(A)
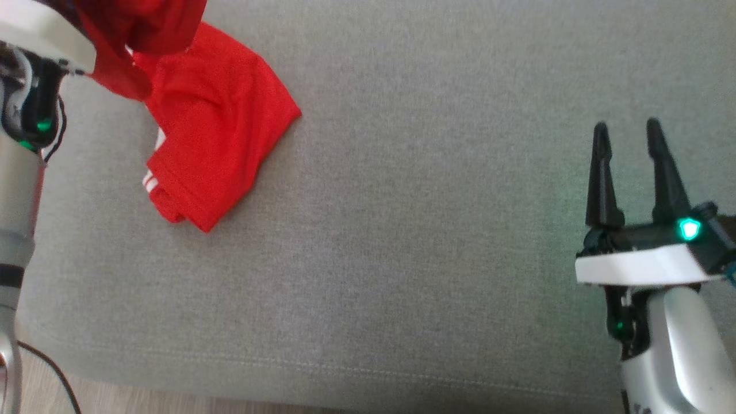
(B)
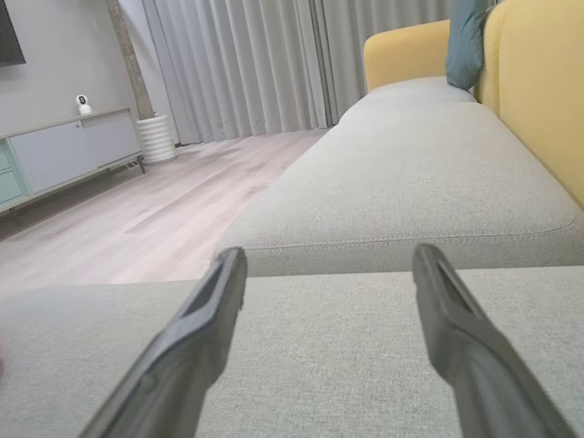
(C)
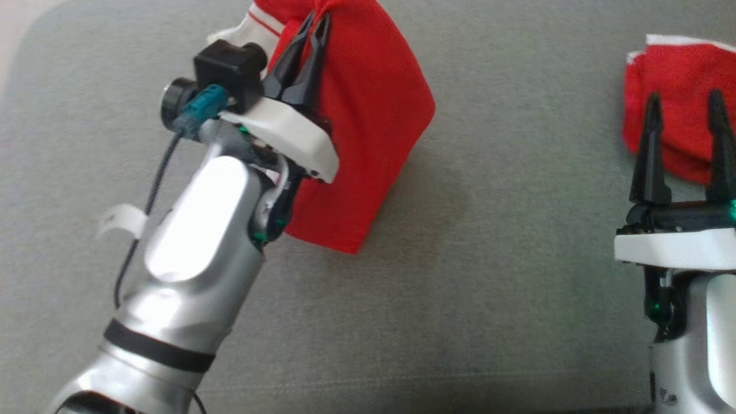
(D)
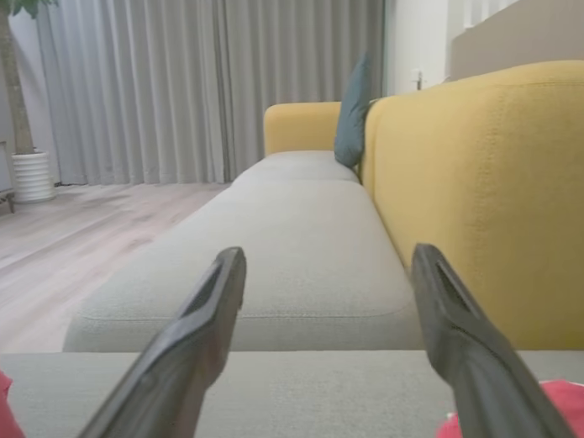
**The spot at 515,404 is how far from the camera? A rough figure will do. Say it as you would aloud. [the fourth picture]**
six centimetres

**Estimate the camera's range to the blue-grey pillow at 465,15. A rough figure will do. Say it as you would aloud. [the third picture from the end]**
one hundred fifty-nine centimetres

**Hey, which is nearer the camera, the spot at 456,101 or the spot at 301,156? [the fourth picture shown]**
the spot at 456,101

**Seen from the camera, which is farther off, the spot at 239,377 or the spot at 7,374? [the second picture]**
the spot at 7,374

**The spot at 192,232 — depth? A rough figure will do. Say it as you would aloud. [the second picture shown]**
one hundred seventy-five centimetres

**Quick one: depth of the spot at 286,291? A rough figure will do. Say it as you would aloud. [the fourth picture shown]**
sixty-four centimetres

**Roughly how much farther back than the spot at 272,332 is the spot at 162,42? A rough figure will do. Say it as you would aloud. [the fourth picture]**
three hundred seven centimetres

